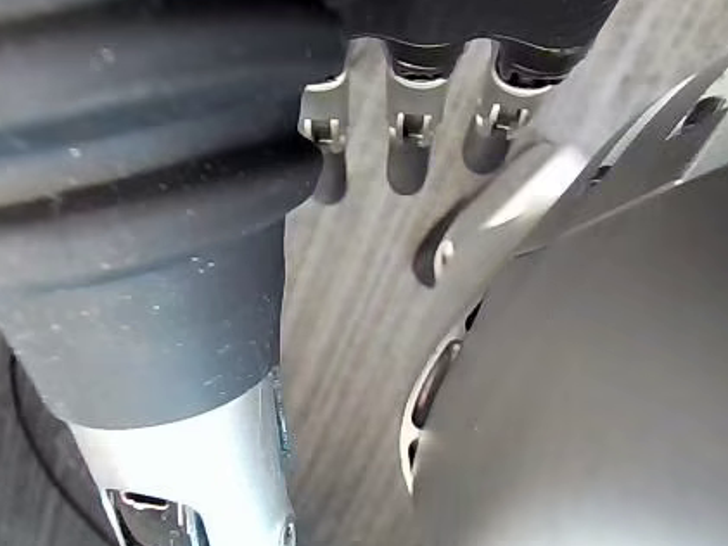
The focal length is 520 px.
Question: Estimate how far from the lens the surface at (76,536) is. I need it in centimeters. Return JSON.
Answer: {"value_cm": 85.2}

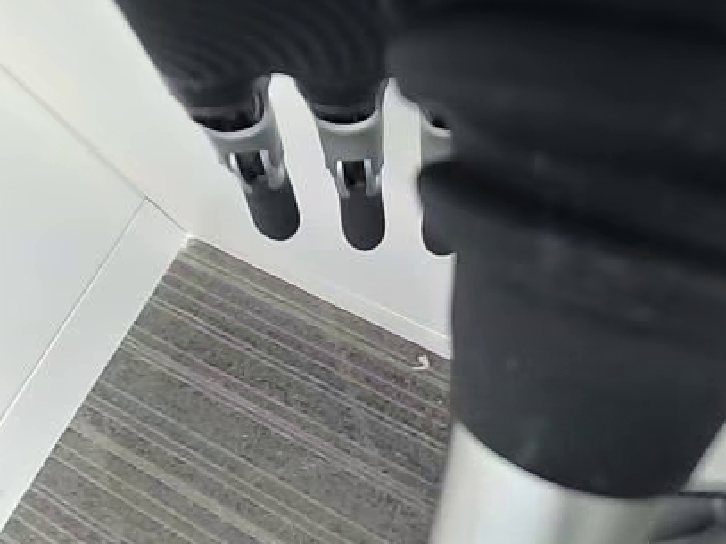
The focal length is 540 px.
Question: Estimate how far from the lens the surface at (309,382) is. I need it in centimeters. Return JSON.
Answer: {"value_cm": 62.7}

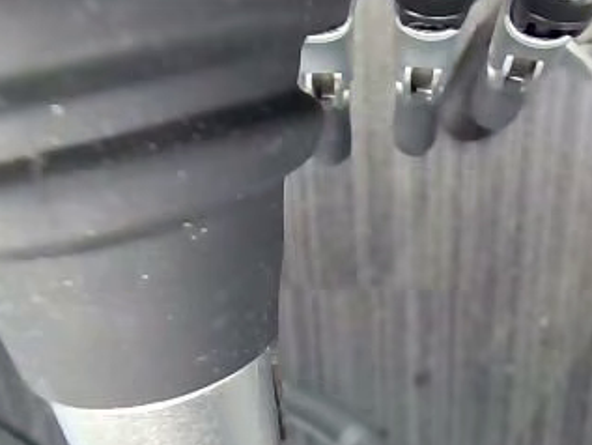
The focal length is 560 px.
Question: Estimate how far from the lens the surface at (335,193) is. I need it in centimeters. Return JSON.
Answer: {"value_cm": 66.6}

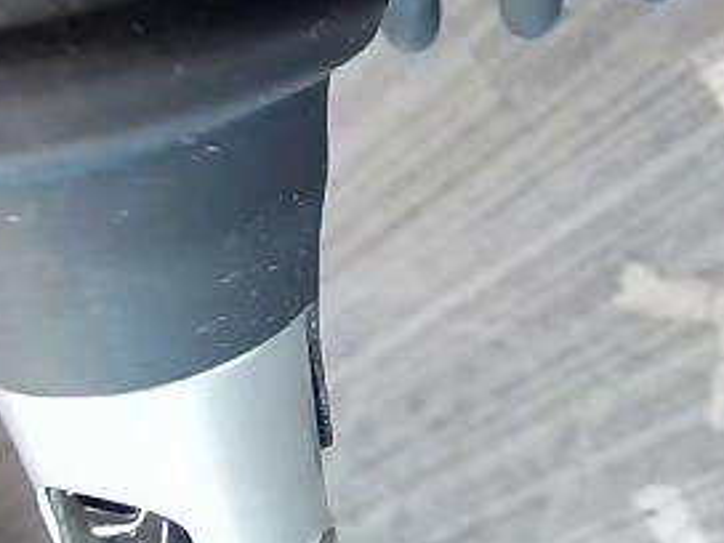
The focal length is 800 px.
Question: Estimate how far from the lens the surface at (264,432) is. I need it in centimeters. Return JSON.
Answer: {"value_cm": 9.0}

